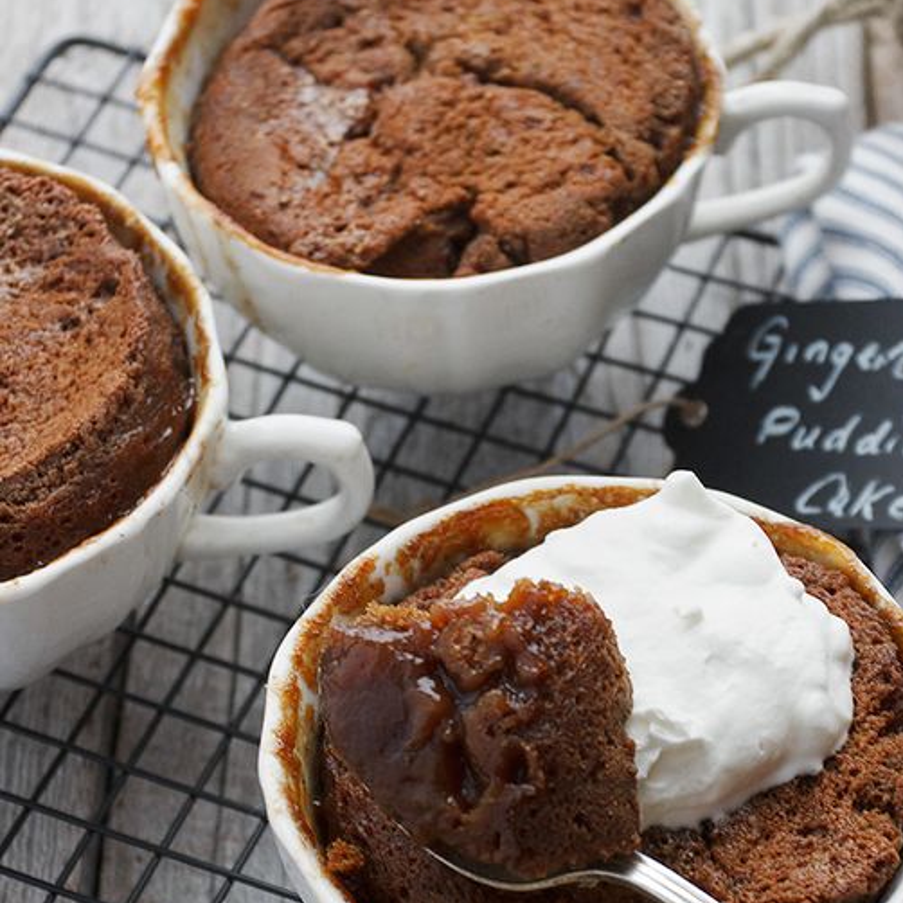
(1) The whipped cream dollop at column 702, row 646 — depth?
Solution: 45.1 cm.
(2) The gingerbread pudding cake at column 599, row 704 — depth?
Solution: 43.2 cm.
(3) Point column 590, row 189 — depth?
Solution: 54.4 cm.
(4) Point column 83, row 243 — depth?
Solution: 52.3 cm.
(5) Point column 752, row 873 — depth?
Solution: 44.3 cm.
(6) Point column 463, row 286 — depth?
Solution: 52.7 cm.
